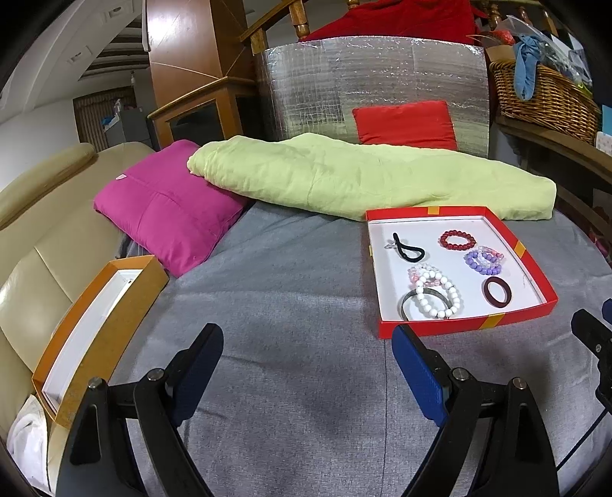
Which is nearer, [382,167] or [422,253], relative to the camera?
[422,253]

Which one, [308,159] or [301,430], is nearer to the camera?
[301,430]

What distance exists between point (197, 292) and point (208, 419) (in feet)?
0.714

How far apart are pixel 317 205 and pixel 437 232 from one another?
230mm

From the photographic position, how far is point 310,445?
0.158m

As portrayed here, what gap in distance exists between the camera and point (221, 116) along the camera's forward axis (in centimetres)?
74.2

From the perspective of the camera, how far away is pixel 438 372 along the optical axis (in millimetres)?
70

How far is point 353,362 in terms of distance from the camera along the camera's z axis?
0.222 metres

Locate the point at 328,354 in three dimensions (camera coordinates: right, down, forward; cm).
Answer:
(2.4, 9.8, 23.4)

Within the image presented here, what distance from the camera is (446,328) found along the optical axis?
0.212m

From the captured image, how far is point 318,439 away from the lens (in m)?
0.162

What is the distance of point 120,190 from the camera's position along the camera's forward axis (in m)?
0.418

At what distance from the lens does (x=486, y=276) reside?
0.864 ft

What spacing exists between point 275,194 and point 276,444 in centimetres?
41.4

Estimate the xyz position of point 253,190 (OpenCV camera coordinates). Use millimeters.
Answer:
(-106, -146, 452)

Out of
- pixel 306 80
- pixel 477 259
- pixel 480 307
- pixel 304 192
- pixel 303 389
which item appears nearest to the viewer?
pixel 303 389

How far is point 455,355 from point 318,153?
20.97 inches
